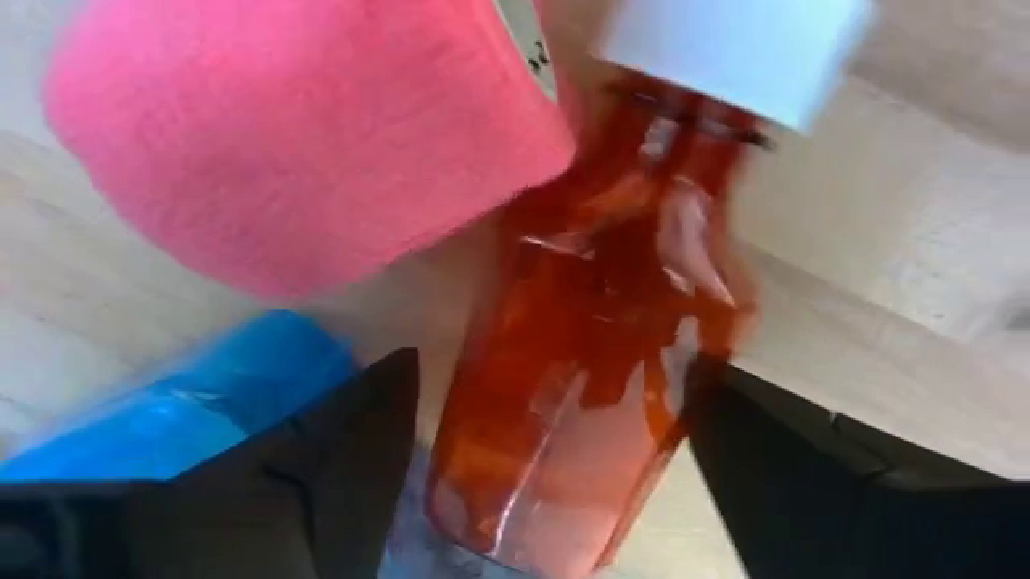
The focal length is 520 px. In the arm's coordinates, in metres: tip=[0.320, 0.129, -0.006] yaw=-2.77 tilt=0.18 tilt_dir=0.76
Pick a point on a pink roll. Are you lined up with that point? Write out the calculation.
Pink roll: pixel (298, 131)
Spot straight below the gripper: (563, 379)
Offset right in the image: about -0.031 m
Offset up in the image: about 0.054 m
Image right, in the arm's axes = (cos(yaw), sin(yaw)) = (cos(-2.77), sin(-2.77)) = (-0.932, -0.363)
Image up, in the arm's axes = (-sin(yaw), cos(yaw)) = (0.363, -0.932)
Move = offset right * image right + offset up * image up = -0.031 * (-0.932, -0.363) + 0.054 * (0.363, -0.932) = (0.048, -0.039) m
Goal = tip + move = (0.320, 0.129) + (0.048, -0.039) = (0.368, 0.090) m
Length of the move = sqrt(0.048^2 + (-0.039)^2) = 0.062 m
Lined up (within 0.02 m)? 0.062 >= 0.02, so no
